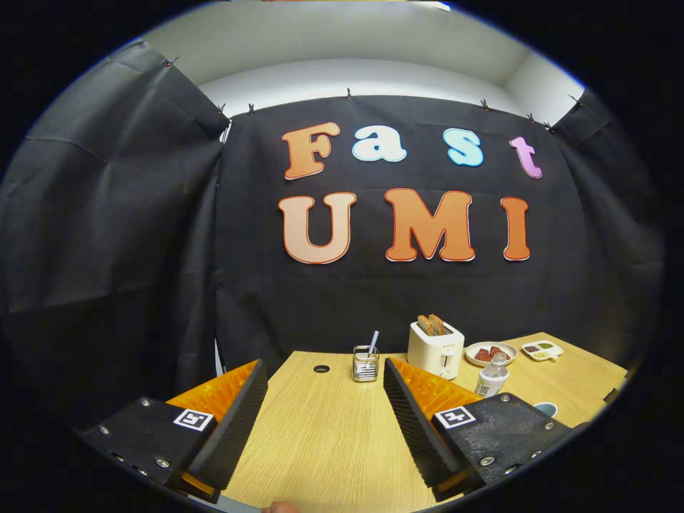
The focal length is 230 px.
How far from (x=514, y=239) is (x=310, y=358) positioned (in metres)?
0.988

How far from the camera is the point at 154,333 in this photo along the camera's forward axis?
50.7 centimetres

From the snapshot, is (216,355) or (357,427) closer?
(357,427)

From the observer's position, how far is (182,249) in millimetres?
689

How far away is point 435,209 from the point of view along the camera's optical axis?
2.739 feet

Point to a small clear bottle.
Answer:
(491, 377)

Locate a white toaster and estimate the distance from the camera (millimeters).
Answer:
[435, 348], 530 millimeters

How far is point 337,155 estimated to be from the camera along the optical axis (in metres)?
0.900

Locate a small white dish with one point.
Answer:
[542, 350]

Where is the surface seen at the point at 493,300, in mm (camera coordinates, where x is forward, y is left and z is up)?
(798, -626, -196)

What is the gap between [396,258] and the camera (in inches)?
32.44

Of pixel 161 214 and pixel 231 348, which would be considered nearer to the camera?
pixel 161 214

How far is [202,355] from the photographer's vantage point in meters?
0.686

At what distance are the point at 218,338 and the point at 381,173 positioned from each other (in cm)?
101.5

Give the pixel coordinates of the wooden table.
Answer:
(320, 442)

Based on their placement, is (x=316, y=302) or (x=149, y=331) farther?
(x=316, y=302)

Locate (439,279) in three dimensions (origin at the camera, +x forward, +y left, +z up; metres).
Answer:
(0.813, -0.366, -0.095)

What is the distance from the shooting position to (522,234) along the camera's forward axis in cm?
81.3

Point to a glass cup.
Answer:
(365, 363)

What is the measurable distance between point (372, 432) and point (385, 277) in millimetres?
588

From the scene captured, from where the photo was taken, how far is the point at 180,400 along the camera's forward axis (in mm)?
71

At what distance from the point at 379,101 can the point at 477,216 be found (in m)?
0.812
